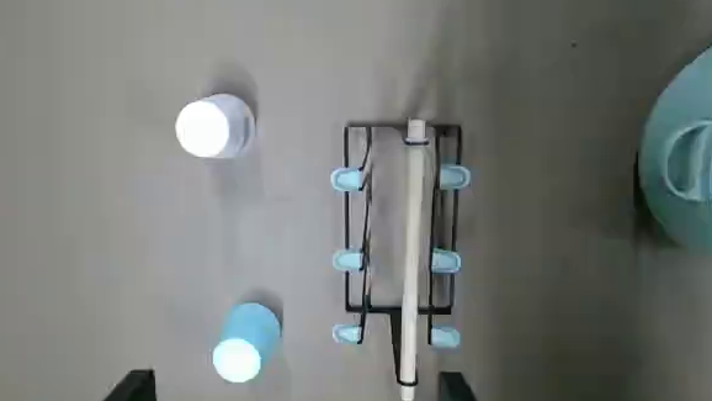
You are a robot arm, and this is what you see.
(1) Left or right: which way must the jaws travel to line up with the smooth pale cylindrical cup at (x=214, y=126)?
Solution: Left.
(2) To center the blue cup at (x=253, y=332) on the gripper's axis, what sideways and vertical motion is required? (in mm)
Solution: Left by 83 mm and down by 128 mm.
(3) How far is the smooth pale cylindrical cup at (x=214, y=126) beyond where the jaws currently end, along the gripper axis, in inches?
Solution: 13.5 in.
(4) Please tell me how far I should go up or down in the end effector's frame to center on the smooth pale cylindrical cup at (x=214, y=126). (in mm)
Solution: Up by 106 mm.
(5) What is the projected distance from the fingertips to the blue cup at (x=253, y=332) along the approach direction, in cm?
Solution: 39.0 cm.
